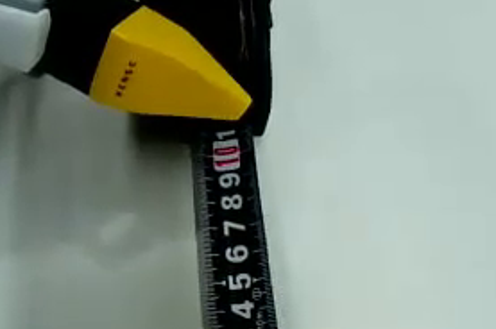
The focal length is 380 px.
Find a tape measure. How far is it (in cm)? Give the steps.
Location: (240, 317)
Endpoints: (201, 287), (268, 278)
Span in pixels = √((268 − 201)² + (287 − 278)²) = 68 px
Physical span ≈ 2.2 cm
Depth = focal length × physical span / span in pixels = 380 × 2.2 / 68 = 12.3 cm
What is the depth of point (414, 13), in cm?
19.0
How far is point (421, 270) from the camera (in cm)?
14.0
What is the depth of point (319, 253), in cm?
14.5
